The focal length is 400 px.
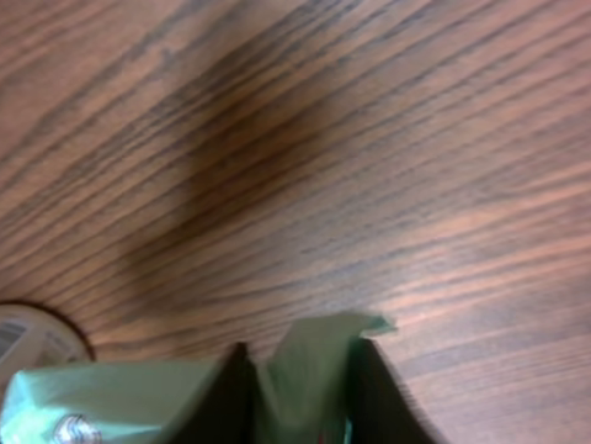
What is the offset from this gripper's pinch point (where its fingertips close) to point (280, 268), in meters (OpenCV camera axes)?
(-0.003, -0.012, 0.093)

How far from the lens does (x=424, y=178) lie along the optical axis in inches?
6.68

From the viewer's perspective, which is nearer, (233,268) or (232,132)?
(232,132)

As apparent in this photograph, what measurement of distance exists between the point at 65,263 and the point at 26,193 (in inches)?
1.48

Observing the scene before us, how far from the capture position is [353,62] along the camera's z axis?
0.152 meters

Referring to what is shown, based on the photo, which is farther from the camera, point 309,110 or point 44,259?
point 44,259

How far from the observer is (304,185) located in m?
0.172

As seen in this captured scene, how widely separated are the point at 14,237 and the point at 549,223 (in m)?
0.245

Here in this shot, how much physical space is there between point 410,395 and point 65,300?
0.618ft

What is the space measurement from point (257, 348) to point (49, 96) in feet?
0.492

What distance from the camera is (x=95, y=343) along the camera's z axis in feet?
0.685

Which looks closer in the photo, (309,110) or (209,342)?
(309,110)

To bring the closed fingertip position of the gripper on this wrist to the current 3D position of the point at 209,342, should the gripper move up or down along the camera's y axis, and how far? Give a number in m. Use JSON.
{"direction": "down", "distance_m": 0.029}

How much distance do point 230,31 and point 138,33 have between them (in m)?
0.035

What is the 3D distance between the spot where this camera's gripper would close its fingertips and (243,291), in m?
0.101

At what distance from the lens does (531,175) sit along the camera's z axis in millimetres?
169

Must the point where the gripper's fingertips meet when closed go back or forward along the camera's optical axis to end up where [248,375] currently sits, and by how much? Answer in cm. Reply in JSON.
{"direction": "back", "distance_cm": 2.0}

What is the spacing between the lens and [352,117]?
0.526 ft

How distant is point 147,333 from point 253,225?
85mm

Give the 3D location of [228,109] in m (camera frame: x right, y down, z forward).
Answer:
(-0.027, -0.045, 0.160)

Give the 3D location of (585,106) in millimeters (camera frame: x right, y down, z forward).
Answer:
(112, -44, 157)

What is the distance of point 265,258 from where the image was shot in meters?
0.186

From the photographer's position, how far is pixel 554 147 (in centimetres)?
16.4

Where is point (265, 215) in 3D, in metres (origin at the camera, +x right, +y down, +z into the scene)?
(-0.014, -0.003, 0.178)

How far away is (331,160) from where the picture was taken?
167 mm
